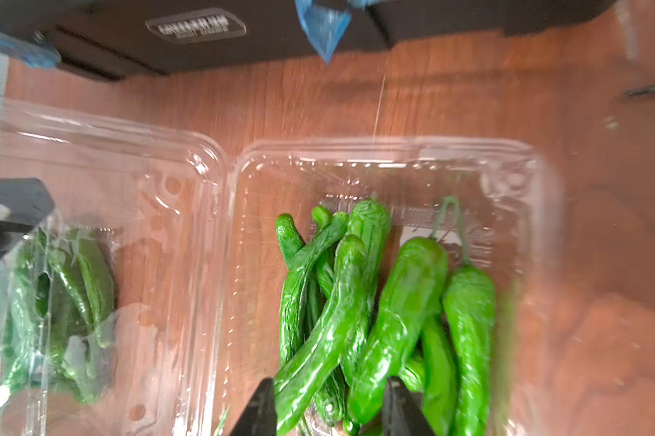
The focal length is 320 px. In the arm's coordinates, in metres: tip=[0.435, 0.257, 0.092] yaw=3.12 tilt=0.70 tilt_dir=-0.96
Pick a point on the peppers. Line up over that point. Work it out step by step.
Peppers: pixel (386, 304)
Spot straight below the gripper: (384, 357)
Offset right in the picture ~ 0.001 m
Offset up in the picture ~ 0.020 m
Picture right, in the arm's axes = (cos(yaw), sin(yaw)) = (cos(3.12), sin(3.12)) = (-1.000, 0.022)
Picture up, in the arm's axes = (-sin(yaw), cos(yaw)) = (-0.022, -1.000)
Move = offset right * picture right + offset up * picture up = 0.001 * (-1.000, 0.022) + 0.020 * (-0.022, -1.000) = (-0.001, -0.020) m
Goal = tip + move = (0.435, 0.257) + (-0.001, -0.020) = (0.434, 0.237) m
Length of the move = sqrt((-0.001)**2 + (-0.020)**2) = 0.02002 m
Lined up to begin with (within 0.02 m)? 0.02002 >= 0.02, so no
